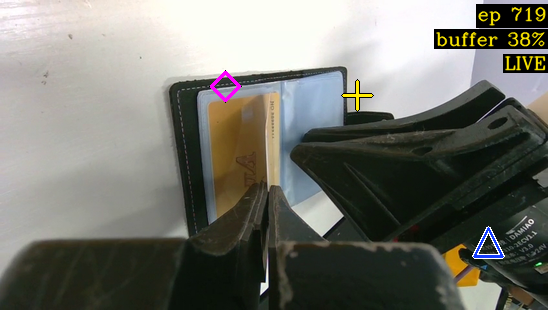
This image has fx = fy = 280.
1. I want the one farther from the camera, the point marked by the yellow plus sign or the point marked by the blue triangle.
The point marked by the yellow plus sign
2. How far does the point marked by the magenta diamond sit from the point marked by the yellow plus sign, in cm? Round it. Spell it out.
Fifteen centimetres
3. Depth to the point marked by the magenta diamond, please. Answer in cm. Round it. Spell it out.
Fifteen centimetres
